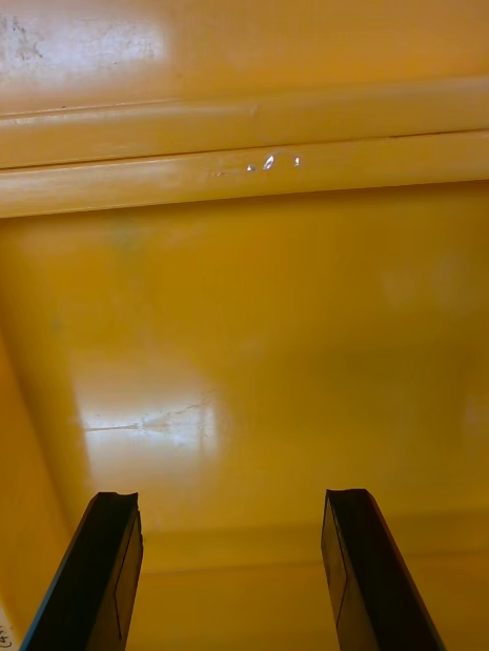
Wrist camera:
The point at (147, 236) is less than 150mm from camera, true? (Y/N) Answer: N.
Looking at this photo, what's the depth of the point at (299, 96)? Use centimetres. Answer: 12cm.
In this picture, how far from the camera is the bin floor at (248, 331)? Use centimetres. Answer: 23cm.
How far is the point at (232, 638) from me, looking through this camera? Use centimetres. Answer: 27cm.
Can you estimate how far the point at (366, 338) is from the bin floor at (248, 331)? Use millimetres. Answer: 65mm.
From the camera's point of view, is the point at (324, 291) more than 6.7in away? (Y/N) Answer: Y.
